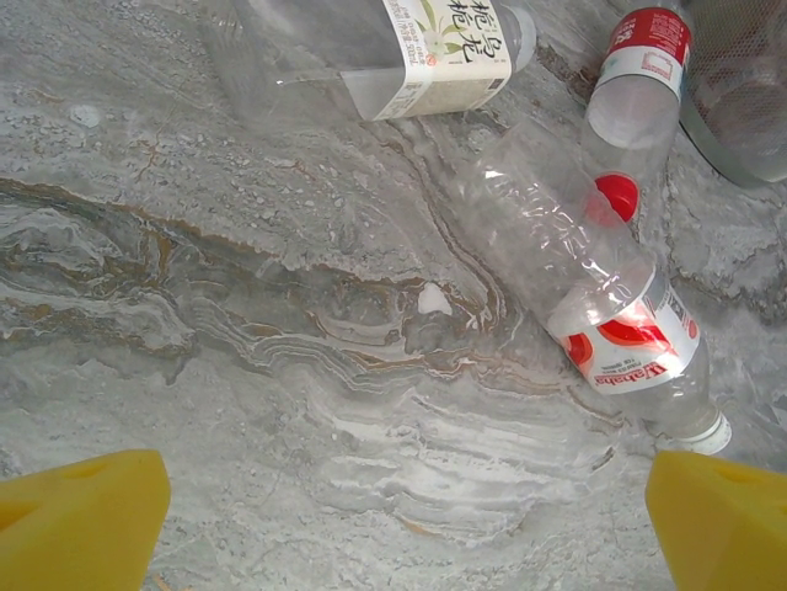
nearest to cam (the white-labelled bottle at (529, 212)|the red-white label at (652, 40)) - the white-labelled bottle
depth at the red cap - 30.2 cm
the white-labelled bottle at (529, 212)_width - 6.9 cm
